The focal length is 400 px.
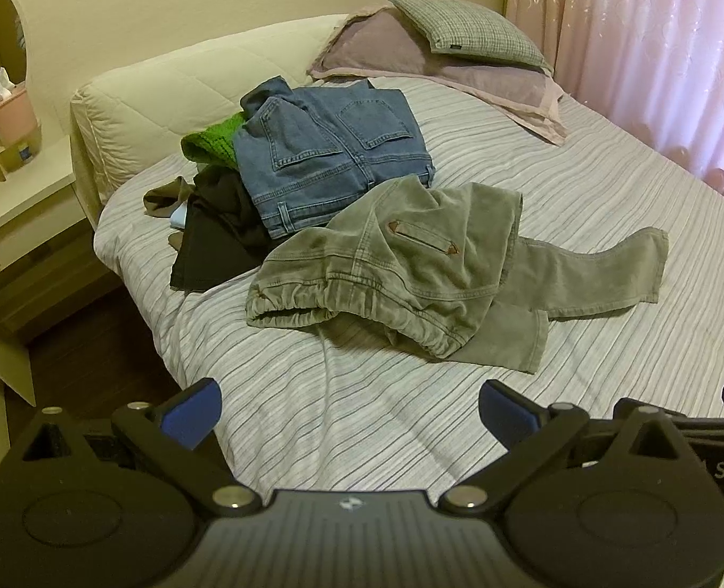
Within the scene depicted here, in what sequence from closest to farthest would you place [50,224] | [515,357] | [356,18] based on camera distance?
[515,357] → [50,224] → [356,18]

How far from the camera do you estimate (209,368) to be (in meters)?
0.494

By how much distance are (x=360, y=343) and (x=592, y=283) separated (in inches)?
16.25

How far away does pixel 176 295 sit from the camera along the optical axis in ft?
1.904

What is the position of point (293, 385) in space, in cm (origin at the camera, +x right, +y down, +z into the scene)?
(-8.5, 11.4, 48.5)

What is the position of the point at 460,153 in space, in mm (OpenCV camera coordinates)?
(213, -305, 816)

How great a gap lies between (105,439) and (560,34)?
213.3cm

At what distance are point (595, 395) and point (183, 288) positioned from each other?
25.31 inches

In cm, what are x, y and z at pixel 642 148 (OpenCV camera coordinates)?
(94.1, -49.0, 103.0)

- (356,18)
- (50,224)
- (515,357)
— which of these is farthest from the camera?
(356,18)

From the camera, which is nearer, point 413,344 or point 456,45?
point 413,344

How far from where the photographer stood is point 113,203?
728mm

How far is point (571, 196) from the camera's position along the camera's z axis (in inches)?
31.56

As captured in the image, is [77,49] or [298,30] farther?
[298,30]

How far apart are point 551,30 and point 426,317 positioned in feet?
5.967

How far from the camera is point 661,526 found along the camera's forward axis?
0.139 ft

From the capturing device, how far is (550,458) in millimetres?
70

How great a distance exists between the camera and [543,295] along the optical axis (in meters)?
0.598

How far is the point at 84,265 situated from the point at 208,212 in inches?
34.81

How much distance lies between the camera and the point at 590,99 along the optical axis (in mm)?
1529

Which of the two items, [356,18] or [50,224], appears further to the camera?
[356,18]

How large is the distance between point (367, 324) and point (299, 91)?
44.5cm

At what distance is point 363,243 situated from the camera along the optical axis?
489mm
